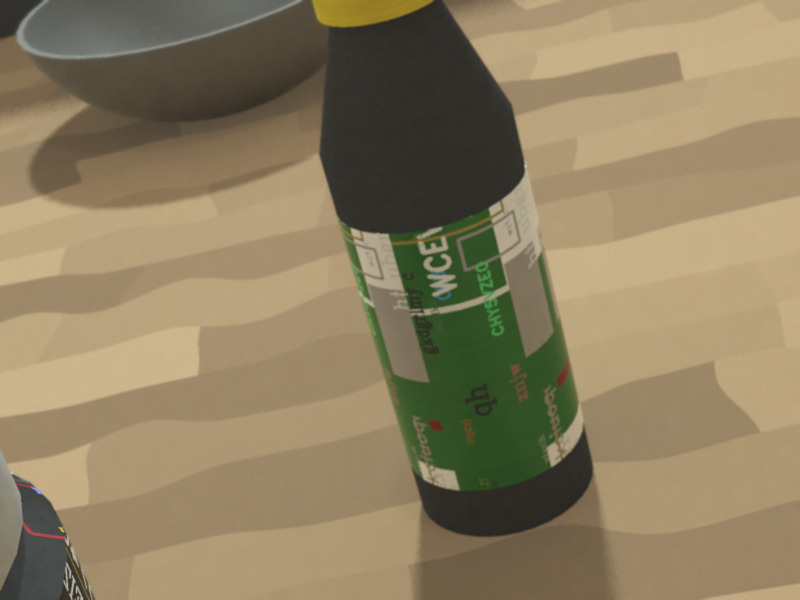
Need to know the nearer one: the bowl at (180, 68) or the surface at (550, 224).
[1] the surface at (550, 224)
[2] the bowl at (180, 68)
-> 1
Need to know the nearer one: the surface at (399, 505) or the surface at (460, 238).
[1] the surface at (460, 238)
[2] the surface at (399, 505)
-> 1
Need to know the nearer one: the surface at (27, 136) or the surface at (414, 118).
[1] the surface at (27, 136)
[2] the surface at (414, 118)
-> 2
Tell me if the surface at (368, 9) is nearer to the camera than 40 centimeters.
[1] No
[2] Yes
-> 2
Let me know the depth of the surface at (566, 578).
[1] 37 centimeters
[2] 24 centimeters
[3] 56 centimeters
-> 1
